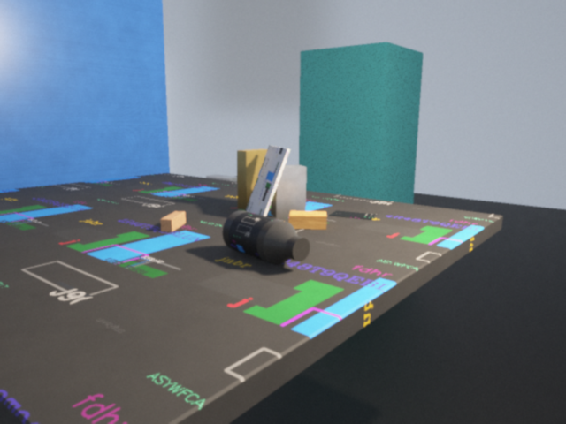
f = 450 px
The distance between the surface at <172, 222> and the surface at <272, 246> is 258 millimetres.
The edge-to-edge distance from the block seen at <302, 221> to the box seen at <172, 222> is 187 millimetres.
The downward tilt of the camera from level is 12 degrees.
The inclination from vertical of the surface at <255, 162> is 0 degrees.
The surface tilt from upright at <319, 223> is 0 degrees.
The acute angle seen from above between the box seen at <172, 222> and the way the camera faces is 8 degrees.
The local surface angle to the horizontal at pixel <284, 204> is 90 degrees.
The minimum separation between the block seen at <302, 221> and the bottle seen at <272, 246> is 121 millimetres.
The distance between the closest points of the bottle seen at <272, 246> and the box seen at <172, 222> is 155 millimetres.
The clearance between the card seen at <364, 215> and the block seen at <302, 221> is 72 millimetres.
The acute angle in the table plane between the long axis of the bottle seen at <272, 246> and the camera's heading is 42 degrees.
